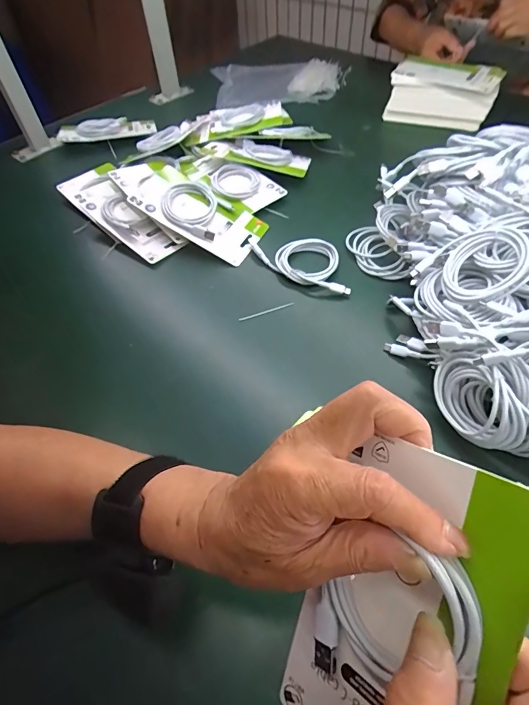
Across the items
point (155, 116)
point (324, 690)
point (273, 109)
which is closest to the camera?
point (324, 690)

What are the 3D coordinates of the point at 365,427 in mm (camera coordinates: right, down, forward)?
(50, 37, 196)

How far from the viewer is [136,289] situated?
1.952 ft

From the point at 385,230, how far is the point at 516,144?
169mm

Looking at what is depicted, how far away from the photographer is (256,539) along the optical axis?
19.8cm

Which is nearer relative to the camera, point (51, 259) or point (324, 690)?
point (324, 690)

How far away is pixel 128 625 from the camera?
1.035 ft

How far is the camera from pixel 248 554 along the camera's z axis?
206 millimetres

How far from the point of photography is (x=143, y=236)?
1.854 ft

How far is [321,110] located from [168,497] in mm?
805

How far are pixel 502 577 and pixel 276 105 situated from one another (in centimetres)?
76.4

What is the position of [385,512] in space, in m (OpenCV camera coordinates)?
(0.053, 0.070, 0.174)

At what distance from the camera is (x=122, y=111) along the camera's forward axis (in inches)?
31.59

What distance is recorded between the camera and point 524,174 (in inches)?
16.57

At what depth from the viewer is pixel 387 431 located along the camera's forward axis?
0.639ft

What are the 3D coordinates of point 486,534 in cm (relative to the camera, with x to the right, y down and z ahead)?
(9.8, 8.0, 17.6)

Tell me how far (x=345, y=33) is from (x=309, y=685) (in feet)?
5.964

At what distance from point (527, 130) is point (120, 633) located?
64.5cm

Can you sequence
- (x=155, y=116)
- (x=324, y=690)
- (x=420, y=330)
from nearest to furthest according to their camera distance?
1. (x=324, y=690)
2. (x=420, y=330)
3. (x=155, y=116)

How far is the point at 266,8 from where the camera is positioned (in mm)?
1447

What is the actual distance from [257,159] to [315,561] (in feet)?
2.051

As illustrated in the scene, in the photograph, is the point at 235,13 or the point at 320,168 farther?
the point at 235,13
